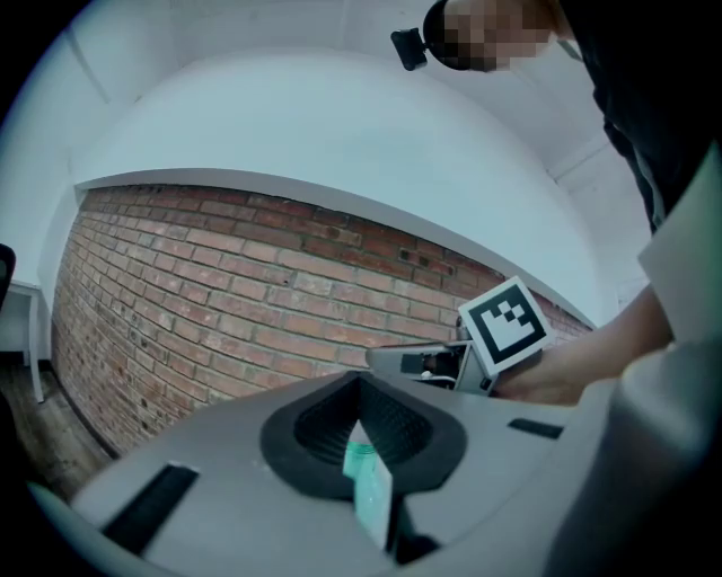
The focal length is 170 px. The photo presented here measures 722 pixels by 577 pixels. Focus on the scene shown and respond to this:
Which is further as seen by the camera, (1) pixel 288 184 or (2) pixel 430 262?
(2) pixel 430 262

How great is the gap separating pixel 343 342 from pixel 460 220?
508 mm

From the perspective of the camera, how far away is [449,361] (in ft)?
0.473

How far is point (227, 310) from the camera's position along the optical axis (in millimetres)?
415

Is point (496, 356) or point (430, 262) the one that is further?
point (430, 262)

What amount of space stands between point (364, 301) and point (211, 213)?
0.600m

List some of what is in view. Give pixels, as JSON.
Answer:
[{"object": "thin green-and-white strip", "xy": [369, 484]}]

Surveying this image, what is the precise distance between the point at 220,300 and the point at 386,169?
0.613 meters

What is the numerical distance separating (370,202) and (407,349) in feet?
1.261

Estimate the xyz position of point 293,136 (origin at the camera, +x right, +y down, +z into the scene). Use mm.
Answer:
(-198, -458, 394)

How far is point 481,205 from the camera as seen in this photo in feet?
1.647

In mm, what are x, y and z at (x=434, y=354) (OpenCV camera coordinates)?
(70, 62, 146)

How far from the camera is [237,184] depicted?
404 mm

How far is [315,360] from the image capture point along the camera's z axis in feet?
1.459

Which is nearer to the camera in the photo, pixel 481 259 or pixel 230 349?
pixel 230 349

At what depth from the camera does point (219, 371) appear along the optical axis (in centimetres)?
37.9

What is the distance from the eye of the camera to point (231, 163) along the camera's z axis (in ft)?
1.120

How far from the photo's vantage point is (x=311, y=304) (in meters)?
0.471
